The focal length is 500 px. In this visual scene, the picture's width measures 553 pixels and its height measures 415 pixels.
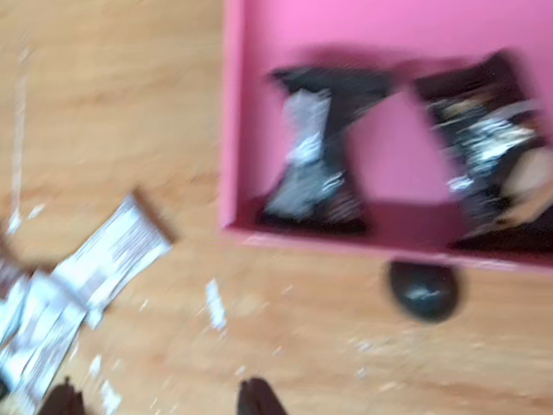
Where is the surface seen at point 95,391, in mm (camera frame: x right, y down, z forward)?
(-124, 115, 344)

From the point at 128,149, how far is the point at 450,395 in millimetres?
253

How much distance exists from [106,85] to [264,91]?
0.657 feet

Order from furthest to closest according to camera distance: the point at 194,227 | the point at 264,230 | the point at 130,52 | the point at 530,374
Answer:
the point at 130,52, the point at 194,227, the point at 530,374, the point at 264,230

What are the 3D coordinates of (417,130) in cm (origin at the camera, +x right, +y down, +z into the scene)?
(6.2, -3.5, 25.2)

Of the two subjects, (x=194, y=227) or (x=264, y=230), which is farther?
(x=194, y=227)

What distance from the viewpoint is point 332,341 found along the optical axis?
33.7cm

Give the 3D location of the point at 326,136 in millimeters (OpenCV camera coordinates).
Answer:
(19, -30, 226)

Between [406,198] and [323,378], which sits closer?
[406,198]

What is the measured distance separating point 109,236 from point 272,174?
0.154 m

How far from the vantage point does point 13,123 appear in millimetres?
399

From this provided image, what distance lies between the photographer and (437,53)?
25.1 cm

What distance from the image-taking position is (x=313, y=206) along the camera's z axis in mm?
237

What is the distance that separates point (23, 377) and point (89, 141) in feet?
0.551

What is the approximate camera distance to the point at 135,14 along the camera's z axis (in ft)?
1.358

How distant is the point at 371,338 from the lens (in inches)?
13.25

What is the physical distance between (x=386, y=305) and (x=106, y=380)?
0.610 feet

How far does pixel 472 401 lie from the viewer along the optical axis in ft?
1.066

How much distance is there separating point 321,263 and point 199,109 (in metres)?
0.138

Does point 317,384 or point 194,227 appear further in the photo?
point 194,227

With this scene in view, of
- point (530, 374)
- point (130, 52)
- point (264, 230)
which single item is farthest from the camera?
point (130, 52)

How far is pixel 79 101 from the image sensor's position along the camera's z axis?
39.8cm

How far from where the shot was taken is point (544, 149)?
222 millimetres
